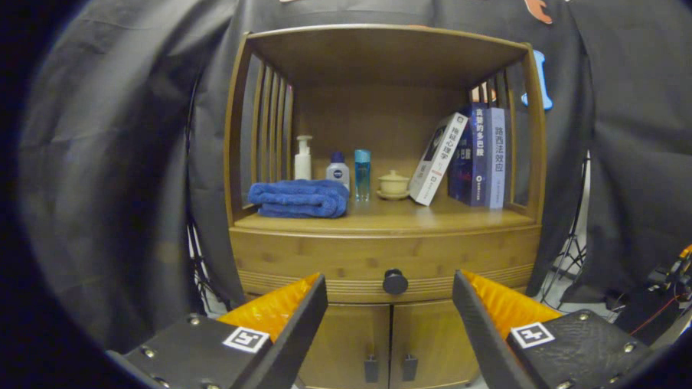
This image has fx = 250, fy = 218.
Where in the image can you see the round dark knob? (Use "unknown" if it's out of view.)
(395,282)
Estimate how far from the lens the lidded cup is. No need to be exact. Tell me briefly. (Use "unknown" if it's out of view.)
Maybe 0.61 m.
